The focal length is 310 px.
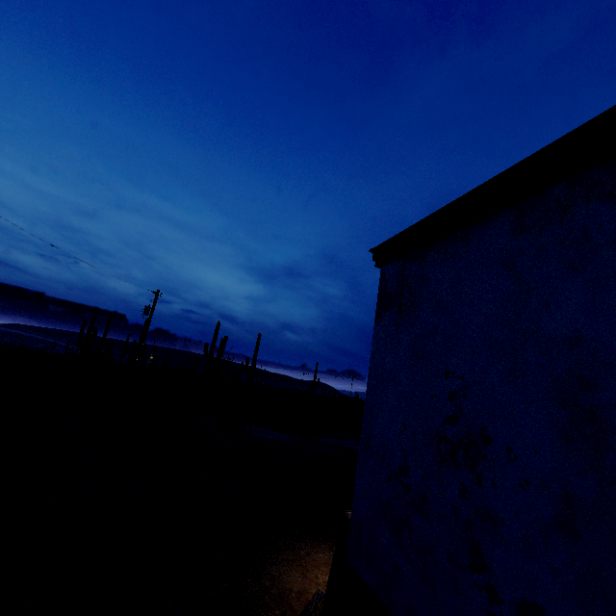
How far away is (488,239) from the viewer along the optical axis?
95.9 inches

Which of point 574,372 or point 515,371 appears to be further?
point 515,371

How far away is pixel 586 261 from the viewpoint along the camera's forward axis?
1767mm

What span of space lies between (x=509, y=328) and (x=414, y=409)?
1078 millimetres

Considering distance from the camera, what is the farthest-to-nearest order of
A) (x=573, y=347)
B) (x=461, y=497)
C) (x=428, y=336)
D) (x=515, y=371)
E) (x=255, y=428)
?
1. (x=255, y=428)
2. (x=428, y=336)
3. (x=461, y=497)
4. (x=515, y=371)
5. (x=573, y=347)

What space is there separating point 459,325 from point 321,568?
422 centimetres

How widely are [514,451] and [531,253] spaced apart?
1285 mm

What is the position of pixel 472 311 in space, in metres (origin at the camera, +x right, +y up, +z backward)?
(1.29, -0.03, -2.41)

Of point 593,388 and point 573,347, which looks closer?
point 593,388

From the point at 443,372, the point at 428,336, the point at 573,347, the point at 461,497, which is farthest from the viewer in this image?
the point at 428,336

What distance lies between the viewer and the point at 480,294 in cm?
238

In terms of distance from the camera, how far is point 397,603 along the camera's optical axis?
2400mm

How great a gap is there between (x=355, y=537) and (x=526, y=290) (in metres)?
2.76

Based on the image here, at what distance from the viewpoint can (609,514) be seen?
1429mm

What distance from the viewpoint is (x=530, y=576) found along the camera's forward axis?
65.0 inches

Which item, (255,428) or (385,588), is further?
(255,428)

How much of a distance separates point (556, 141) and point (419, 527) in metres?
2.91

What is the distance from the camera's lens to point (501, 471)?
1917 mm

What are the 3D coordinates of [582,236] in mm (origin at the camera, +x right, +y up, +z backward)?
(1621, 423, -1816)

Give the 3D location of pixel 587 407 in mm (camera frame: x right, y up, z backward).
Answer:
(1452, -517, -1600)

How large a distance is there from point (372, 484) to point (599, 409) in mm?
2070

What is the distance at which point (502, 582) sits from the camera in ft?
5.79

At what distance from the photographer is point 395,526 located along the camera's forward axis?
2.61 metres
